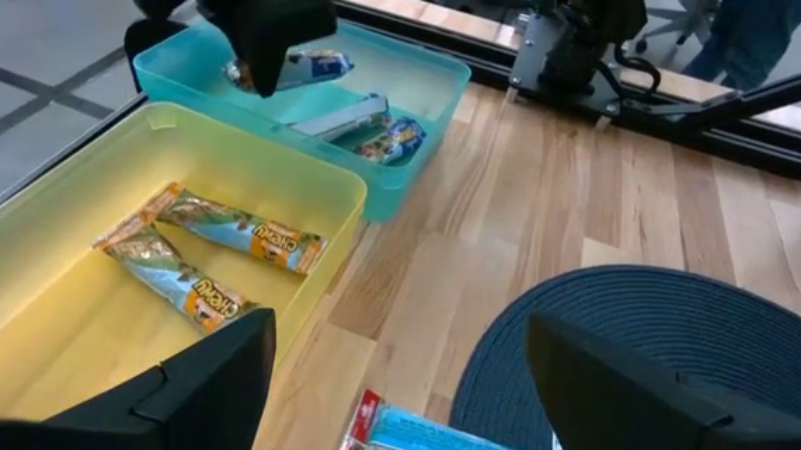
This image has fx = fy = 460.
Q: Give the along-axis distance from the fingertip plane to the blue-wrapped bar seen at (458, 447).
A: 4.1 inches from the fingertips.
Q: How far are the tips of the gripper jaws from the tan-wrapped bars seen at (233, 227)?
A: 9.9 inches.
Q: Tell me the sideways offset of the yellow plastic tray seen at (2, 337) relative to the end effector.
A: It's 9.6 inches left.
Q: To have my jaws aim straight at the yellow plastic tray seen at (2, 337), which way in my camera view: up or down?
A: Down.
Q: Could you work out how far sideways the hand must move to line up with the blue-wrapped bar seen at (458, 447)?
A: My estimate is 1.5 inches right.
Q: Does the TCP fall short of the yellow plastic tray seen at (2, 337) after 10 inches along its heading?
A: nope
Q: Which vertical adjustment, up or down in the camera picture, aims the jaws straight at the blue-wrapped bar seen at (458, 447)?
A: Head down to aim at the blue-wrapped bar seen at (458, 447).
